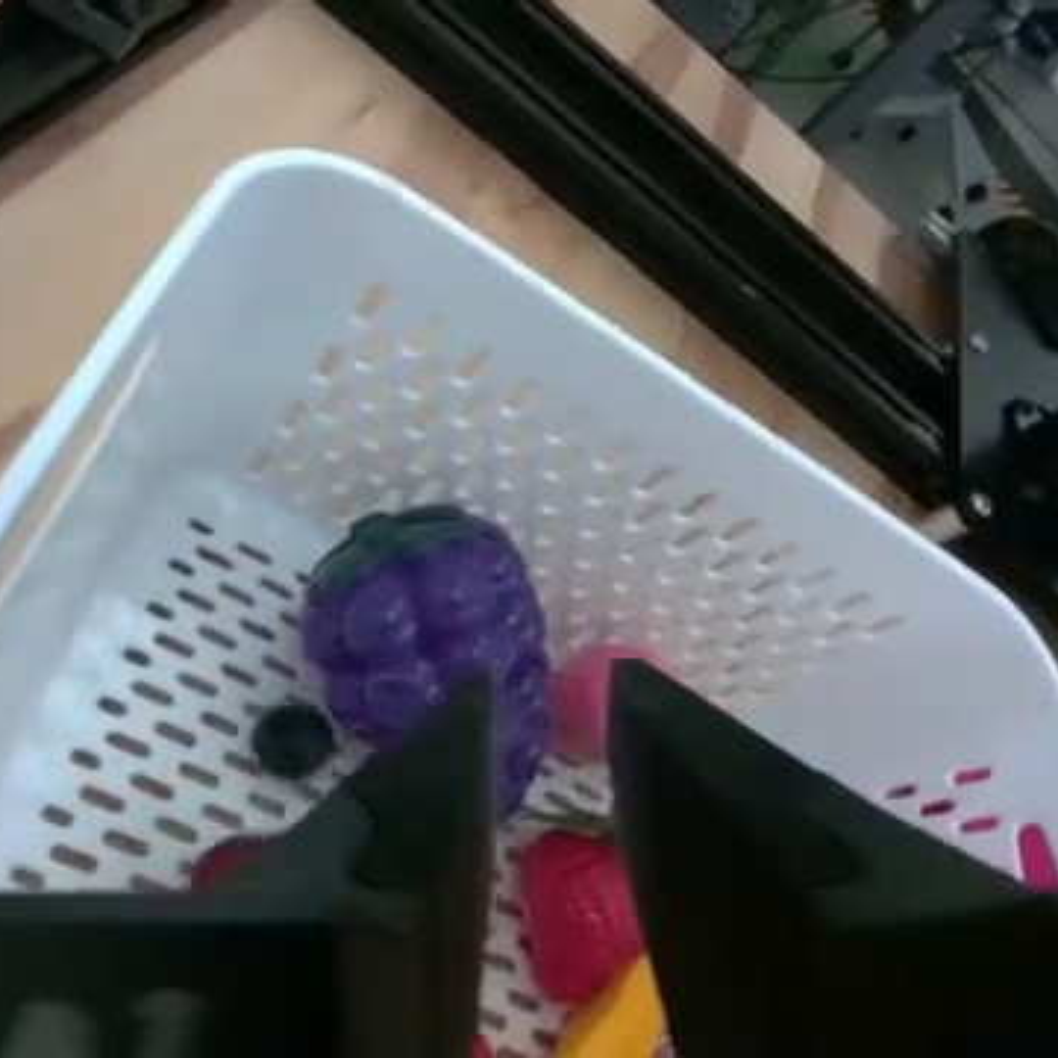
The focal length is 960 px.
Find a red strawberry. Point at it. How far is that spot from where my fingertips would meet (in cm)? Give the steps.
Where the fingertips would meet: pixel (547, 705), depth: about 11.0 cm
Red strawberry: pixel (583, 941), depth: about 18.4 cm
Ahead = object depth - fingertip depth = 18.4 - 11.0 = 7.4 cm
Right of the fingertips: about 1.4 cm
Down from the fingertips: about 5.9 cm
Total distance = sqrt(ahead^2 + right^2 + down^2) = sqrt(7.4^2 + 1.4^2 + 5.9^2) = 9.6 cm
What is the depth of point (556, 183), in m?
0.33
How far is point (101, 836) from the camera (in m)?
0.17
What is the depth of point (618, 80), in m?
0.36
